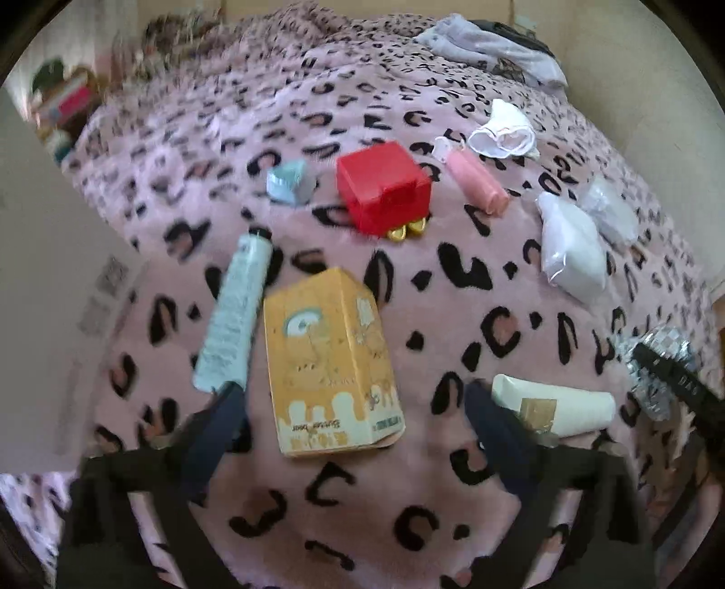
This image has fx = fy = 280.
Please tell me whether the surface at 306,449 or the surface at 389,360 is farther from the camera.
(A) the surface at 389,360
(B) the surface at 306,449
(A) the surface at 389,360
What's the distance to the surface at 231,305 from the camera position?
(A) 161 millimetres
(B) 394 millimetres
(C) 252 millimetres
(A) 161 millimetres
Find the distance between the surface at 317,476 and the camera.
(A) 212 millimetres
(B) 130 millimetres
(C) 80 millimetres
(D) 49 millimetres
(B) 130 millimetres
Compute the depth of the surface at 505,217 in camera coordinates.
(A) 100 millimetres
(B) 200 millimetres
(B) 200 millimetres
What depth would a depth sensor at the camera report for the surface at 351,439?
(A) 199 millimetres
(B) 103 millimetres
(B) 103 millimetres
